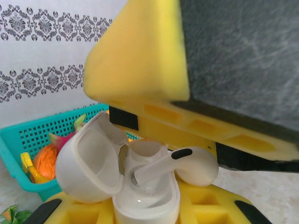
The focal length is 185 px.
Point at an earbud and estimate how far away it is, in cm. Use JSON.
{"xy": [191, 166], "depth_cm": 6.7}
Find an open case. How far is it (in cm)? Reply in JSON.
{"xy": [149, 205], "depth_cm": 5.5}
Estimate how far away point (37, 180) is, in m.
0.351
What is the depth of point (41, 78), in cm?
47.2
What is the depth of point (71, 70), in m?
0.529
